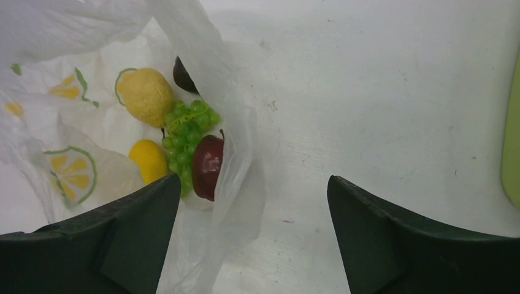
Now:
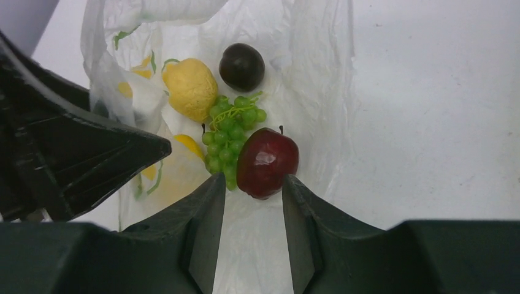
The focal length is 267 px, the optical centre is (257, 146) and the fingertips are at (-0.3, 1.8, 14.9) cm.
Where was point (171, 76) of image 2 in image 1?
[122, 88]
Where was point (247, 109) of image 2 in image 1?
[199, 115]
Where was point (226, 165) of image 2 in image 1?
[185, 167]
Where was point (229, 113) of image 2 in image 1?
[181, 119]
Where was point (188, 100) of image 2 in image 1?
[140, 109]
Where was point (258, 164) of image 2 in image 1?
[204, 168]
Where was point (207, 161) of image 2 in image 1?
[168, 164]
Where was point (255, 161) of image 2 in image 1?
[202, 165]
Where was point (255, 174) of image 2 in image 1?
[203, 177]
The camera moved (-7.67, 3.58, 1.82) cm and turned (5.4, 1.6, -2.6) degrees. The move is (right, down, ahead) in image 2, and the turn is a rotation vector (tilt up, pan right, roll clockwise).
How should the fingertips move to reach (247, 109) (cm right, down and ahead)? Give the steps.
Same point in image 1: (199, 115)
Lens distortion: small
Corrected for the turn = (199, 115) rotated by (-5.4, -1.6, 2.6) degrees = (192, 137)
Disparity in x = 192 − 247 = -55 px
Pixels from centre = 192 − 257 = -65 px
Depth = (focal length × move right − pixels from centre × move ahead) / disparity = (267 × (-7.67) − (-65) × 1.82) / (-55) = (-2047.89 − (-118.3)) / (-55) = -1929.59 / (-55) = 35.1 cm
Right of the camera = (x − centre x) × depth / focal length = (247 − 257) × 35.1 / 267 = -1.3 cm
Down from the camera = (y − centre y) × depth / focal length = (109 − 146) × 35.1 / 267 = -4.9 cm
From the fingertips = (right, down, depth) − fingertips = (-1.3, -4.9, 35.1) − (-0.3, 1.8, 14.9) = (-1.0, -6.7, 20.2) cm
Would the fingertips close on that exact spot? no
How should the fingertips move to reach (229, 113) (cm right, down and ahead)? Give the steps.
Same point in image 1: (181, 119)
Lens distortion: small
Corrected for the turn = (181, 119) rotated by (-5.4, -1.6, 2.6) degrees = (174, 141)
Disparity in x = 174 − 229 = -55 px
Pixels from centre = 174 − 257 = -83 px
Depth = (focal length × move right − pixels from centre × move ahead) / disparity = (267 × (-7.67) − (-83) × 1.82) / (-55) = (-2047.89 − (-151.06)) / (-55) = -1896.83 / (-55) = 34.5 cm
Right of the camera = (x − centre x) × depth / focal length = (229 − 257) × 34.5 / 267 = -3.6 cm
Down from the camera = (y − centre y) × depth / focal length = (113 − 146) × 34.5 / 267 = -4.3 cm
From the fingertips = (right, down, depth) − fingertips = (-3.6, -4.3, 34.5) − (-0.3, 1.8, 14.9) = (-3.3, -6.1, 19.6) cm
Would the fingertips close on that exact spot? no
